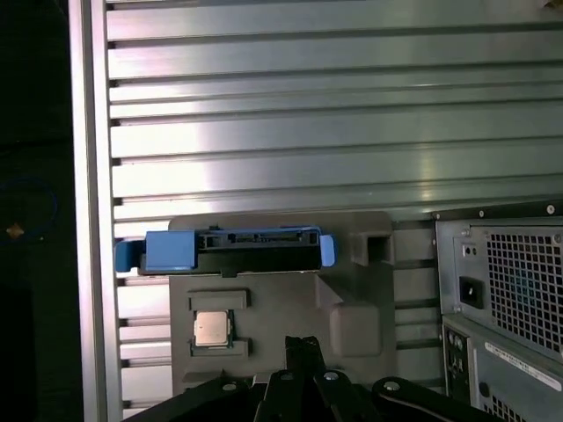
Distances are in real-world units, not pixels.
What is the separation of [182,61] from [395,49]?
217 mm

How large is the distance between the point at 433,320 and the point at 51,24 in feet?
4.738

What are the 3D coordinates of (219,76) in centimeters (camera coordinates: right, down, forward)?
(-6.3, -14.0, 35.0)

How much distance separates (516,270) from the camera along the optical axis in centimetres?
25.0

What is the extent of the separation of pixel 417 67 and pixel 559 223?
0.718 feet

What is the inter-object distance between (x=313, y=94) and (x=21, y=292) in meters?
1.248

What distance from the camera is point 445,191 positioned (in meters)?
0.351

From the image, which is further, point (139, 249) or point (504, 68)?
point (504, 68)

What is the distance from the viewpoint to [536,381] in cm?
21.5

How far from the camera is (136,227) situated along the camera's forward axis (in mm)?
343

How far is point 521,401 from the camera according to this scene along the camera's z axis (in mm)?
230

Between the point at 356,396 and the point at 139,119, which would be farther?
the point at 139,119

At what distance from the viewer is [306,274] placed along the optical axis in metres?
0.338

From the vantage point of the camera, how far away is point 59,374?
1130mm

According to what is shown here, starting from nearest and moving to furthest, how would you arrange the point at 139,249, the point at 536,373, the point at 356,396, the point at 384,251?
the point at 356,396 < the point at 139,249 < the point at 536,373 < the point at 384,251

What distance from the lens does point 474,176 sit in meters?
0.352

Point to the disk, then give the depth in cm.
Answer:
(233, 251), 19.0 cm

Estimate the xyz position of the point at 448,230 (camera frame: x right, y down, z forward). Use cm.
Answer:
(16.2, 1.5, 33.7)
